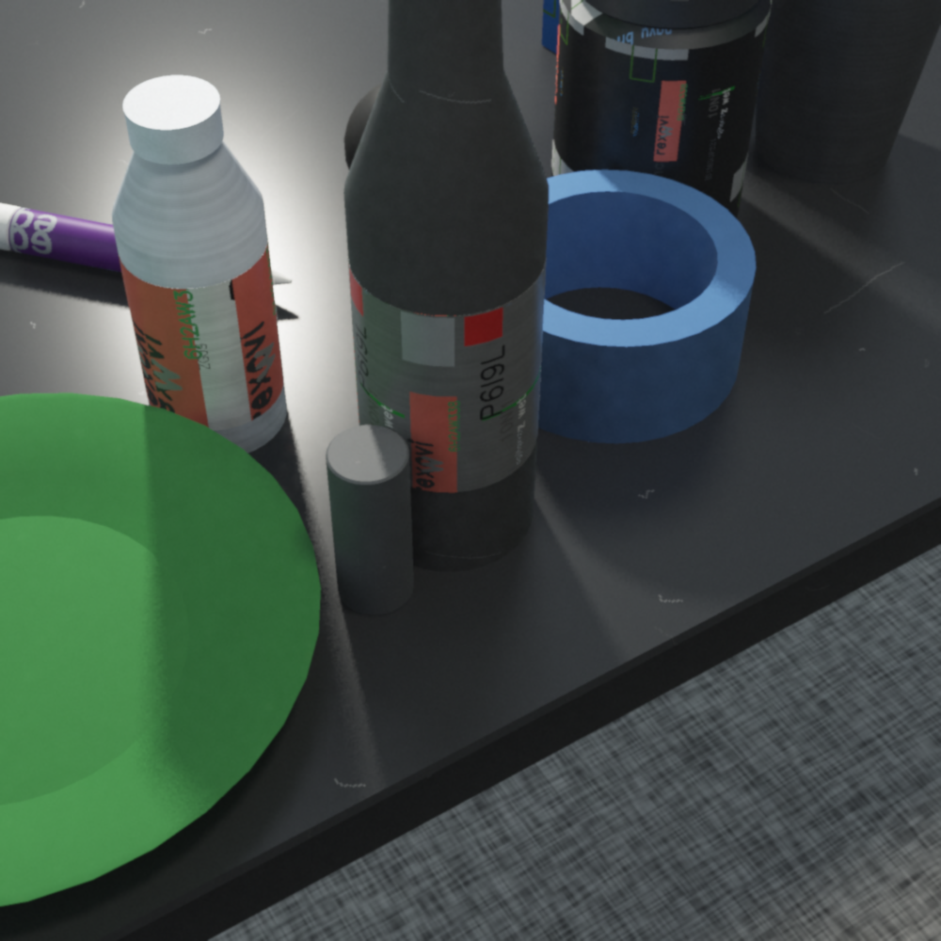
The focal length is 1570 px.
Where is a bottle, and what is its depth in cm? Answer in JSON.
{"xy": [198, 266], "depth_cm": 50.9}
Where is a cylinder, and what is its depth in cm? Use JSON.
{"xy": [371, 518], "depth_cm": 48.8}
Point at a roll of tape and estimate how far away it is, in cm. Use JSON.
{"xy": [657, 262], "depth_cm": 62.4}
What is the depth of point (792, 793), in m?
1.343
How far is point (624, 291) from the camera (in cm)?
64.0
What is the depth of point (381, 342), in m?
0.471
